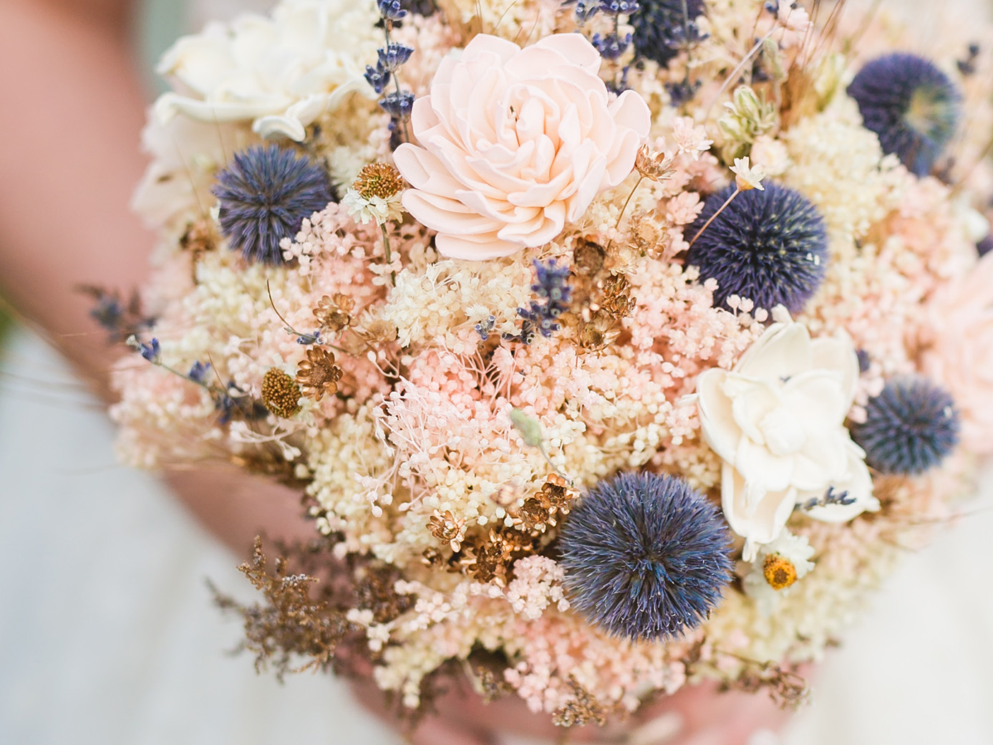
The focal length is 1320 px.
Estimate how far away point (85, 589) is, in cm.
70.5
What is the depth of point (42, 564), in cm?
72.8
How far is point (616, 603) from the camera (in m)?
0.34
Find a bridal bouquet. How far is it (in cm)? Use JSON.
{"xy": [578, 327], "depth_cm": 34.3}
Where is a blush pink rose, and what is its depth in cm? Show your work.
Position in the image: (517, 144)
Endpoints: (412, 213), (634, 92)
Apparent size = √((634 − 412)² + (213 − 92)²) = 253 px
Actual size ≈ 6.2 cm
Distance from the camera = focal length × actual size / apparent size = 1320 × 6.2 / 253 = 32.3 cm
